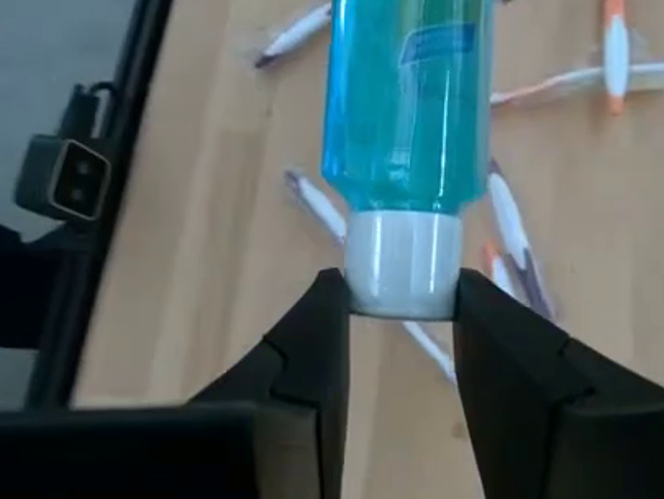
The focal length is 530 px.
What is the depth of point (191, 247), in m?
0.345
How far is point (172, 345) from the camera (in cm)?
32.9
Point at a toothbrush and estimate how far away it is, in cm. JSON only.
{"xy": [617, 41], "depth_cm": 32.5}
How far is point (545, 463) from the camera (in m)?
0.064
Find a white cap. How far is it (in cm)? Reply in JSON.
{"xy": [402, 258], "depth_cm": 9.6}
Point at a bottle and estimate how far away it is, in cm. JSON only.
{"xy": [410, 58], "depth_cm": 9.8}
